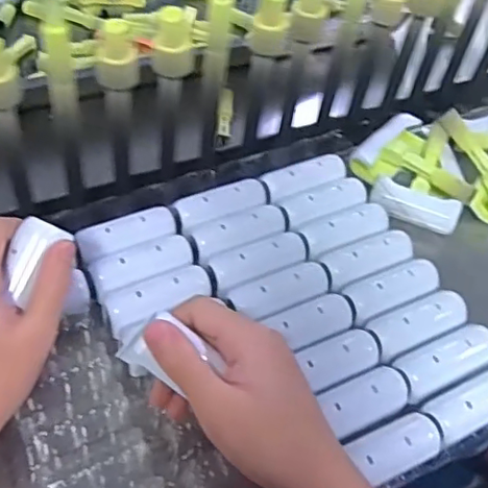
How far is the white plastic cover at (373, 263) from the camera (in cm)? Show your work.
Opposite edges: (328, 275), (411, 240)
Real size ≈ 7.0 cm
Apparent size = √((411 − 328)² + (275 − 240)²) = 90 px
Focal length ≈ 630 px
Depth = focal length × real size / apparent size = 630 × 7.0 / 90 = 49.0 cm
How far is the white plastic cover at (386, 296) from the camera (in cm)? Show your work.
Opposite edges: (351, 307), (435, 267)
Real size ≈ 7.0 cm
Apparent size = √((435 − 351)² + (307 − 267)²) = 93 px
Depth = focal length × real size / apparent size = 630 × 7.0 / 93 = 47.4 cm
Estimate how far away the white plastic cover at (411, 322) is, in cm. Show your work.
Opposite edges: (378, 343), (463, 300)
Real size ≈ 6.9 cm
Apparent size = √((463 − 378)² + (343 − 300)²) = 95 px
Depth = focal length × real size / apparent size = 630 × 6.9 / 95 = 45.8 cm
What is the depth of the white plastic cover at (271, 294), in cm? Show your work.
Opposite edges: (235, 310), (326, 273)
Real size ≈ 7.2 cm
Apparent size = √((326 − 235)² + (310 − 273)²) = 98 px
Depth = focal length × real size / apparent size = 630 × 7.2 / 98 = 46.3 cm
